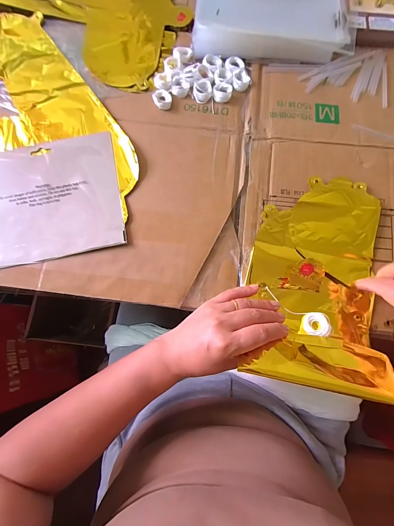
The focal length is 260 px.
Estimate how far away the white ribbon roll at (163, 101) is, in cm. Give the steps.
Endpoints: (162, 89), (162, 110)
True size ≈ 2.9 cm
Size in the image = 110 - 89 = 21 px
Distance from the camera = focal length · true size / size in the image = 260 · 2.9 / 21 = 35.9 cm
